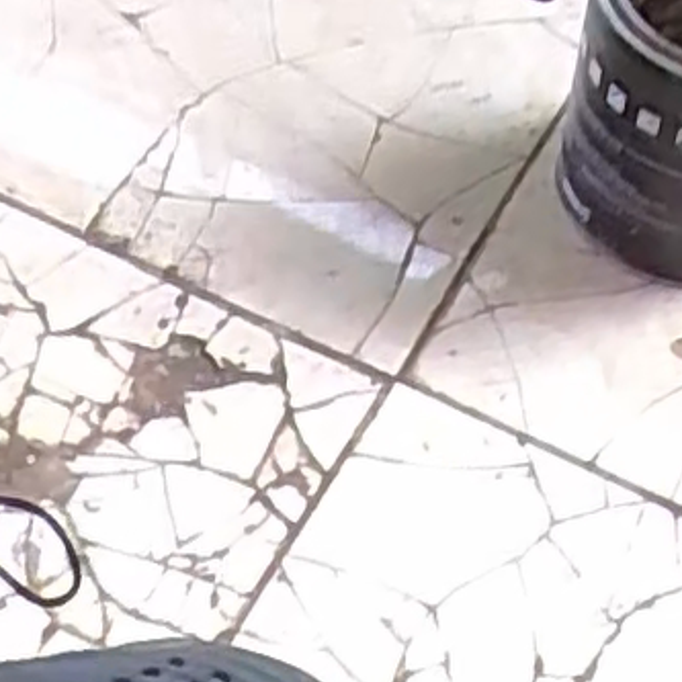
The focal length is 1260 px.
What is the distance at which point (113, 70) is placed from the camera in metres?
0.790

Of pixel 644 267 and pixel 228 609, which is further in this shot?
pixel 644 267

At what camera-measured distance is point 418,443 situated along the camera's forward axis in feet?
2.117

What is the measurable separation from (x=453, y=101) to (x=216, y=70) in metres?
0.144

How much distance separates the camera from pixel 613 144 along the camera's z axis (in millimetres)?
626

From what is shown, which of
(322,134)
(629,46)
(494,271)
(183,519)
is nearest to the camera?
(629,46)

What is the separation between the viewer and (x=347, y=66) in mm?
765

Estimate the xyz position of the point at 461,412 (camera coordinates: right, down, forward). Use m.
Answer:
(0.063, 0.037, 0.654)

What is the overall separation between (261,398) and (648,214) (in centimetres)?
22.2

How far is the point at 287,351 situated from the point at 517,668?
210mm

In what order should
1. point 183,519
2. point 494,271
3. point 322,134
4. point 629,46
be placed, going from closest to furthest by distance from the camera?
point 629,46, point 183,519, point 494,271, point 322,134

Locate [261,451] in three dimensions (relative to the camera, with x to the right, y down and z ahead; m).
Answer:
(-0.041, 0.057, 0.648)

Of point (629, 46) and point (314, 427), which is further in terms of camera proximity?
point (314, 427)

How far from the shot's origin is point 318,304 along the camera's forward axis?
689 millimetres

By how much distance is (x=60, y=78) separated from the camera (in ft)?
2.499

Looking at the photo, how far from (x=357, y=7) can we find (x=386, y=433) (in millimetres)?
277

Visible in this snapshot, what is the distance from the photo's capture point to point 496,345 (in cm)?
67.9

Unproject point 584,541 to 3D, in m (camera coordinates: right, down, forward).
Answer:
(0.120, 0.099, 0.612)

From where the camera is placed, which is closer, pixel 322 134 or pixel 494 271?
pixel 494 271

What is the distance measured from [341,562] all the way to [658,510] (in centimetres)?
16.0

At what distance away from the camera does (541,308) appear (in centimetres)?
68.0

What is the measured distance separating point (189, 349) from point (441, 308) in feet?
0.452

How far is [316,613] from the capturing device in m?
0.604
